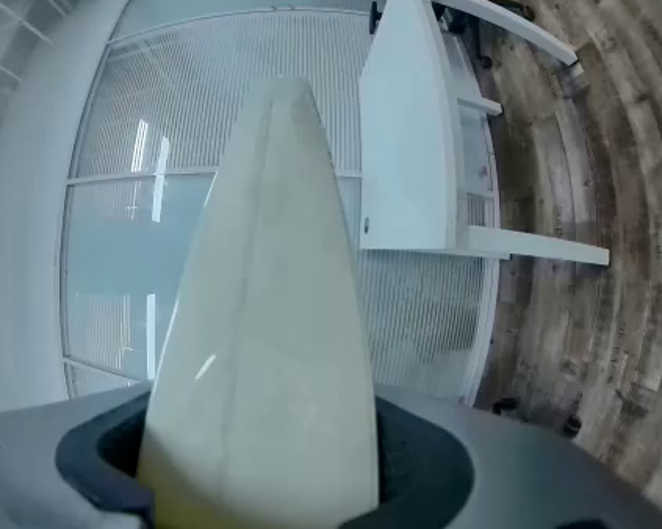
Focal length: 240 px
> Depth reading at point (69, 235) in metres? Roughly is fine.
0.75
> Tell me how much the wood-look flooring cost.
I can't tell what the flooring cost from a photo.
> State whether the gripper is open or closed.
The gripper's fingers look closed, with no gap visible between them.
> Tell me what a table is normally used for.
A table is normally used for working at or for putting things on.
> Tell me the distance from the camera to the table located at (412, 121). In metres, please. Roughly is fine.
0.53
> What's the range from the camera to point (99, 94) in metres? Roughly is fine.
0.76
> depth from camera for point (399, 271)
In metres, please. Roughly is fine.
1.02
